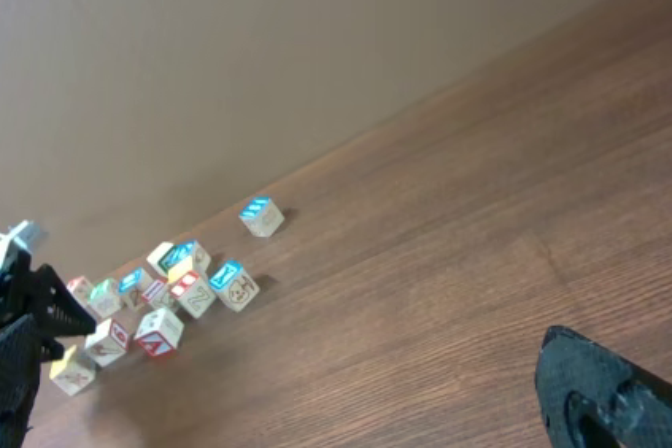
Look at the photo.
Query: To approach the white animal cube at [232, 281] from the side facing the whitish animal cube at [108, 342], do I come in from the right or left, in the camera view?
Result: left
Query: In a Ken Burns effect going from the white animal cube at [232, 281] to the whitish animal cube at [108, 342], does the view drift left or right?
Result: left
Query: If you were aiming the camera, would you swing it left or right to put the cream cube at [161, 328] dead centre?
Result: left
